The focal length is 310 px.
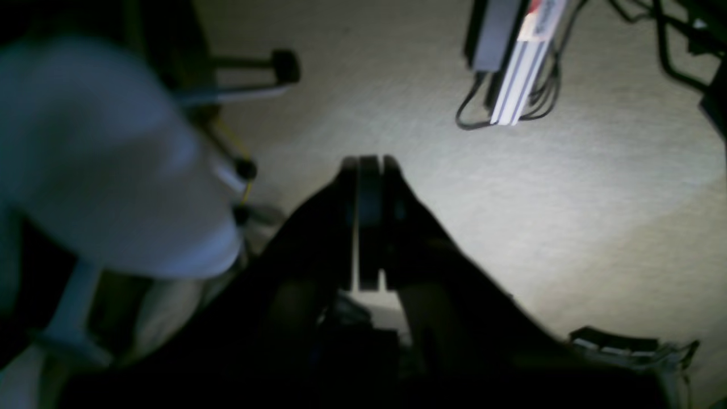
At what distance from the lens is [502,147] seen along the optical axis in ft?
2.165
